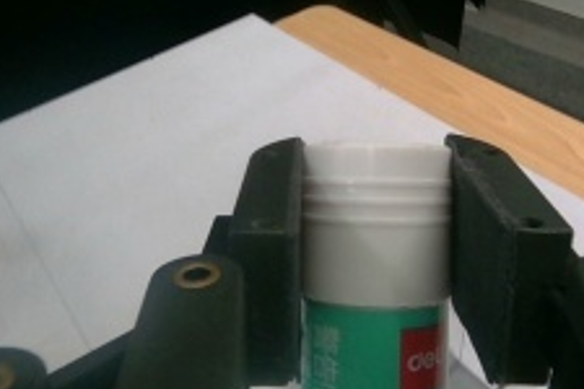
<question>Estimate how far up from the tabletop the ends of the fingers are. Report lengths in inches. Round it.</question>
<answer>About 8 inches.</answer>
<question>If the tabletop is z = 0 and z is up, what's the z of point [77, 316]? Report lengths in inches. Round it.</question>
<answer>About 0 inches.</answer>
